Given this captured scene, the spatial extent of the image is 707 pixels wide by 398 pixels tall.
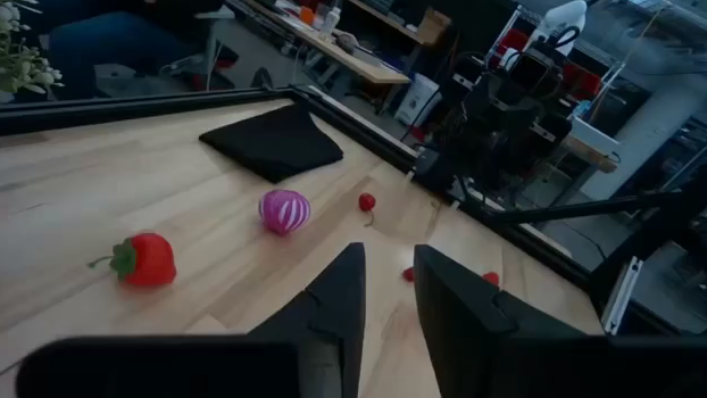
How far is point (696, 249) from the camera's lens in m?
0.607

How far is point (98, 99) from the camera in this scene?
1.382 ft

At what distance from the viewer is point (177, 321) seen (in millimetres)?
268

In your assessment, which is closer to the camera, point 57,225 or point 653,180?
point 57,225

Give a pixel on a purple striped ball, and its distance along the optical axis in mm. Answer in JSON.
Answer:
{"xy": [284, 210], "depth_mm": 380}

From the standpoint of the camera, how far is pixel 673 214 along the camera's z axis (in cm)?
61.8

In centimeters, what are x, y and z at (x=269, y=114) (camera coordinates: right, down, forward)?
(-13.6, -13.8, 59.9)

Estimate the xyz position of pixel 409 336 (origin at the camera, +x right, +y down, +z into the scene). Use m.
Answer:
(0.057, 0.139, 0.372)

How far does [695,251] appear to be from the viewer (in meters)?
0.608

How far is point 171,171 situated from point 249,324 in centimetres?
20.7

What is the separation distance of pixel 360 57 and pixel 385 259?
82.94 inches

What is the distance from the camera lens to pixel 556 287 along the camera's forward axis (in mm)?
656

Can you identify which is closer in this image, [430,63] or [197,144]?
[197,144]

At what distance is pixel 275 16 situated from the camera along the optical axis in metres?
2.176

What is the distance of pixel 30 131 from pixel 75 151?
0.140ft

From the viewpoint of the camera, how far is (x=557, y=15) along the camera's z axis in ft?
7.029

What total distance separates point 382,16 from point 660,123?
12.077 ft

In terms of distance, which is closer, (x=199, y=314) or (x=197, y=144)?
(x=199, y=314)
